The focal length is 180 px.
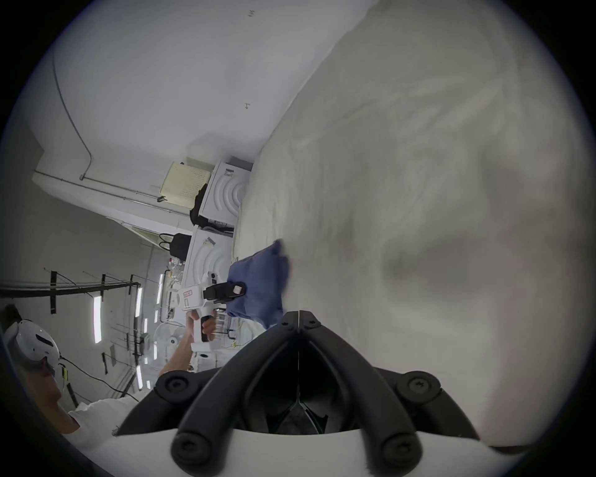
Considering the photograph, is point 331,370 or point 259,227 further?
point 259,227

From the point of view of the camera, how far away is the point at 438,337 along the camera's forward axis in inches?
4.33

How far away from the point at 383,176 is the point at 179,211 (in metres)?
2.358

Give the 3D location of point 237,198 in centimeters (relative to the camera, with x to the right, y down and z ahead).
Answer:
(-51.4, -34.5, 142.0)

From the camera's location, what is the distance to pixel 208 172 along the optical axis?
61.55 inches

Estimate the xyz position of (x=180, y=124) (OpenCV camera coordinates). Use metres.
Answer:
(-1.011, -0.979, 1.080)

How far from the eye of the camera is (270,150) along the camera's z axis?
3.155 ft

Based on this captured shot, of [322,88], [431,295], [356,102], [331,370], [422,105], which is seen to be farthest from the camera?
[322,88]

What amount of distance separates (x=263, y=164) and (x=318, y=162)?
0.739 metres

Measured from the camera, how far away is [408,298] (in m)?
0.149

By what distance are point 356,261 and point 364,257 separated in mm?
14

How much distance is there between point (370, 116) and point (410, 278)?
0.876ft

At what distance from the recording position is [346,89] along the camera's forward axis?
325mm

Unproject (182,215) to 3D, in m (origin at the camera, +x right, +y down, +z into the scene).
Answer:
(-1.458, -0.301, 1.920)

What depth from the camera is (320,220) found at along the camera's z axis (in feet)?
1.046

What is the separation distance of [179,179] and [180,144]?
36.5cm

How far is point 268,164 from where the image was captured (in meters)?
0.873

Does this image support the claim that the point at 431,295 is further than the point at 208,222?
No

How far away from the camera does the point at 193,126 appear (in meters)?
1.128

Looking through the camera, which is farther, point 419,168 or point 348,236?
point 348,236

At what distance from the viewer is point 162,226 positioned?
1896 mm

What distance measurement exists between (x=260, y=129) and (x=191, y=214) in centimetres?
91.1

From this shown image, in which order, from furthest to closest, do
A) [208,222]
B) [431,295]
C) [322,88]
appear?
[208,222]
[322,88]
[431,295]
